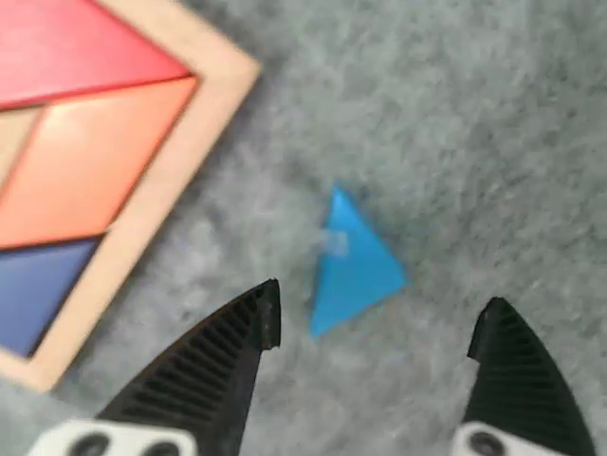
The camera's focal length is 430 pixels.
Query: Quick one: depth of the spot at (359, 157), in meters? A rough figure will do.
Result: About 0.12 m.
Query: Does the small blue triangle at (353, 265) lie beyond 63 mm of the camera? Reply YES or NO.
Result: YES
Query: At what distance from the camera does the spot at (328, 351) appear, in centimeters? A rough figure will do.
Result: Depth: 14 cm.
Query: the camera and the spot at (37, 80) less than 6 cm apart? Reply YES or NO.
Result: NO
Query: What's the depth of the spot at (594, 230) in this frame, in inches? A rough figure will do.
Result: It's 5 in away.
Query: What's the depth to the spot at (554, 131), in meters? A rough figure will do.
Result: 0.12 m or so.
